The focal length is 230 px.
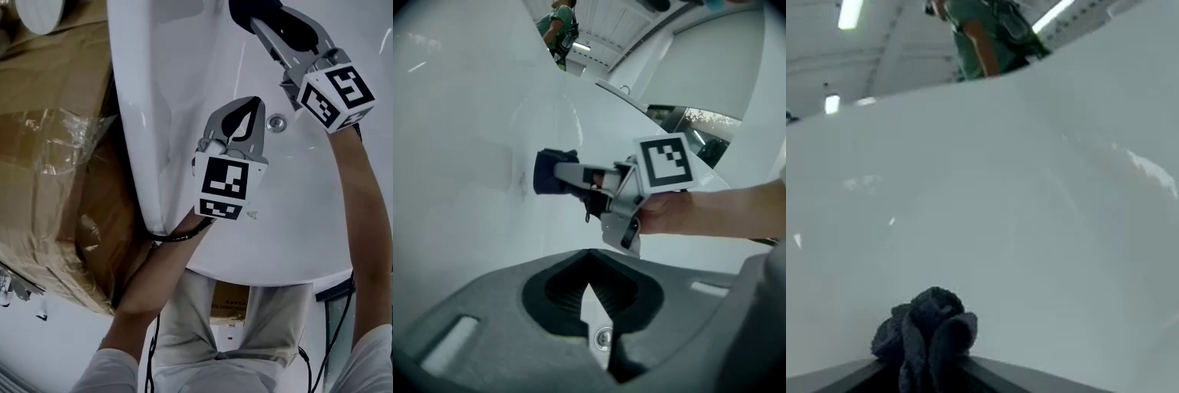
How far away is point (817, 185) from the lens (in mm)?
148

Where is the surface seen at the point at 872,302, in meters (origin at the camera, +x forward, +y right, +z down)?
(0.142, -0.077, 0.076)

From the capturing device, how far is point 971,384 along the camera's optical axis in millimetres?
73

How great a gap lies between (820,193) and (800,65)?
352.0cm

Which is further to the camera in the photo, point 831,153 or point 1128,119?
point 1128,119

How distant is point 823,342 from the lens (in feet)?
0.35

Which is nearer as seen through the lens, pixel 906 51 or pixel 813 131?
pixel 813 131

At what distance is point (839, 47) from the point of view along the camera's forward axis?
249.3 centimetres

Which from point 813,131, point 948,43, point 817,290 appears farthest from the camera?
point 948,43

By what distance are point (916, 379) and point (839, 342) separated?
0.277 feet

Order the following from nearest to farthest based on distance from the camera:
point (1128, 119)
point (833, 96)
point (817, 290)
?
point (817, 290)
point (1128, 119)
point (833, 96)

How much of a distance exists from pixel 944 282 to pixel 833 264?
0.09m

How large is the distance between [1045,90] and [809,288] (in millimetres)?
471

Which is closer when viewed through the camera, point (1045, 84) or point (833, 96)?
point (1045, 84)

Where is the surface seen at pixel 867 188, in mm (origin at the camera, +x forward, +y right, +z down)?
(175, -93, -9)

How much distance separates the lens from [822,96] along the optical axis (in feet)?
10.19

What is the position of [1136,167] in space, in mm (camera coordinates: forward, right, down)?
(377, 256, -55)

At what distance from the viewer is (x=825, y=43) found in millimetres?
2299

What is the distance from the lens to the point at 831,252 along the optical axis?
0.457 feet

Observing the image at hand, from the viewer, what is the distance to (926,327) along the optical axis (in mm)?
86

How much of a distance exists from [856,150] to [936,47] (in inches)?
167.78

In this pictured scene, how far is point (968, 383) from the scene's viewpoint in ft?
0.24

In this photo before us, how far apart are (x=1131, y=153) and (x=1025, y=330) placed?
34.4 centimetres
